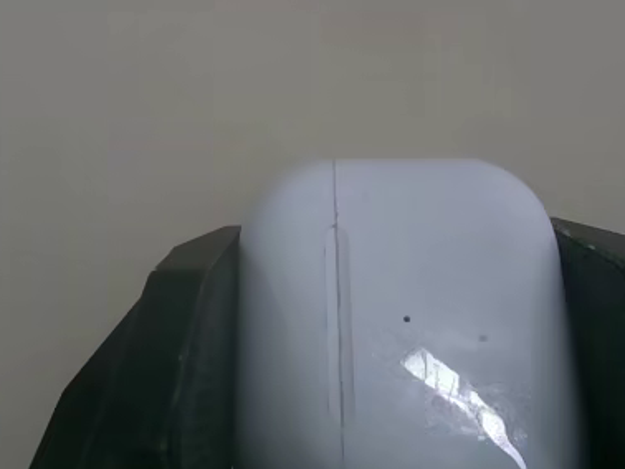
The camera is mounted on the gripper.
the small glossy white case located at (407,345) → the surface at (511,433) length: 15 millimetres
measured depth of the surface at (493,263): 83 millimetres
viewer distance to the small glossy white case located at (407,345): 77 millimetres
distance between the surface at (455,350) and the surface at (280,461): 24 millimetres
